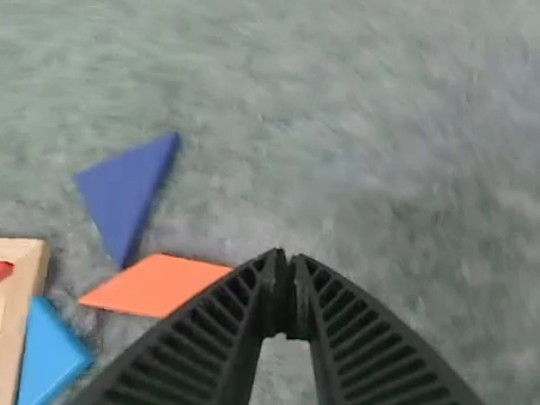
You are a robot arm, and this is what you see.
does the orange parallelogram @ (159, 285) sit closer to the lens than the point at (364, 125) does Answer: Yes
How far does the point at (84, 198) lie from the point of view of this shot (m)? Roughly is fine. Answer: 0.24 m
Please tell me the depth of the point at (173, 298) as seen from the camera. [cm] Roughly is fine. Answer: 23 cm
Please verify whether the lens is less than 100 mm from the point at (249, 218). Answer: No
